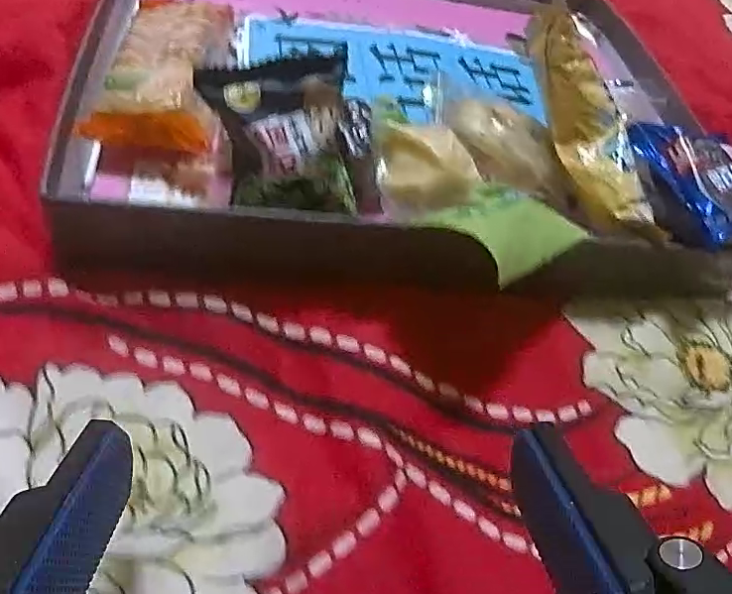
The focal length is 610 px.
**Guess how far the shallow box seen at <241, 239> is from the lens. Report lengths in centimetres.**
18.4 centimetres

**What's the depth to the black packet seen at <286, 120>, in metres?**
0.184 metres

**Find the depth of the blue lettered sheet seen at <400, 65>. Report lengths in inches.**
11.7 inches

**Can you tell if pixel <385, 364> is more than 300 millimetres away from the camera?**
No

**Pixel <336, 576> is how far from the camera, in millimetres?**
152 millimetres

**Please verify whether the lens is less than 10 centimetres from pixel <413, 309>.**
No

